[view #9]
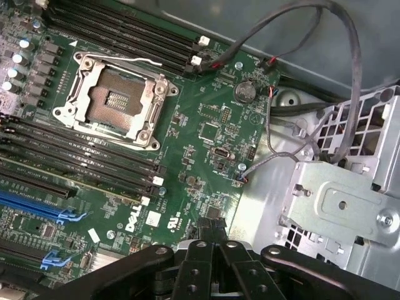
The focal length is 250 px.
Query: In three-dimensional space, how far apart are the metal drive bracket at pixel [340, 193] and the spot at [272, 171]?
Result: 98mm
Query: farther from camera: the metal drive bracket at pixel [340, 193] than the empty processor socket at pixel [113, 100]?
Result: No
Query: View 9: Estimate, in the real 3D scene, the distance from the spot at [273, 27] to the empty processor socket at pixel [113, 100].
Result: 155mm
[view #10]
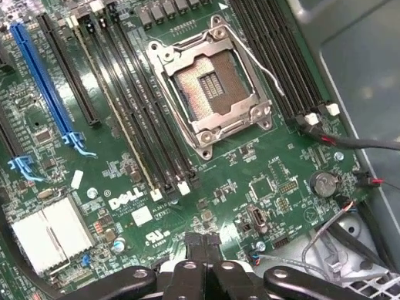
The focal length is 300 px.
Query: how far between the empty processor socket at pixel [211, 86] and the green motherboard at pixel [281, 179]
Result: 96mm
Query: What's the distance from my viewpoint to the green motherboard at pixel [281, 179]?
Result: 255mm
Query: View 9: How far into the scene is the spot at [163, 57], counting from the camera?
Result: 235mm
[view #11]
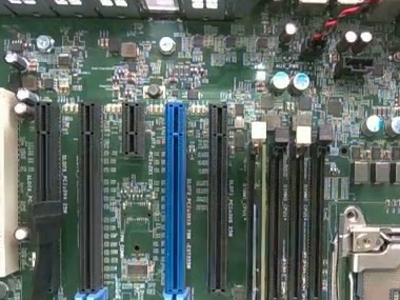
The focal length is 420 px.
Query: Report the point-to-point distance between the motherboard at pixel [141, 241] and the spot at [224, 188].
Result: 49mm
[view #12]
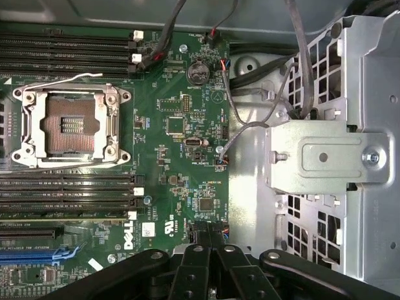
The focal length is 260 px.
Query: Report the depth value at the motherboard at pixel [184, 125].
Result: 240mm
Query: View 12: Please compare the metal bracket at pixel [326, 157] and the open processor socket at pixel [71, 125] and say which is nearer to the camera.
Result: The metal bracket
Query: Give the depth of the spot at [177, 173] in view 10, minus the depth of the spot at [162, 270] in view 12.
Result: 139mm
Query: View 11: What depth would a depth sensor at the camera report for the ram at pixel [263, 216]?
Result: 199mm
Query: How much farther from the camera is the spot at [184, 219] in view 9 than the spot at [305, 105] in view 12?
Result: 63mm
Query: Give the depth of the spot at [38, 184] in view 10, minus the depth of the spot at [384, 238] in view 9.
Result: 47mm
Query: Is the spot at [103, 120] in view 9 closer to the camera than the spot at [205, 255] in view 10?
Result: No
